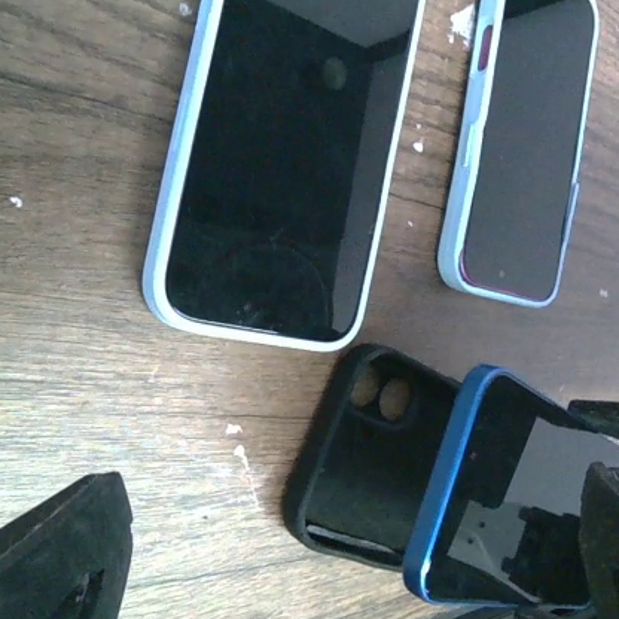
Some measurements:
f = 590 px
required vertical TCP shift to the blue phone located at 496,531, wrist frame (cm; positive means up):
-7.7
required vertical TCP shift to the white case located at 201,34, wrist frame (cm; use signs: + is up):
6.9
distance camera to the black phone case located at 356,484 (cm):
21.4
TCP to the white case located at 201,34 along tool axis (cm):
10.6
fingertip plane to the blue phone located at 496,531 (cm):
6.6
the blue phone located at 496,531 side relative to gripper (left/right):
right
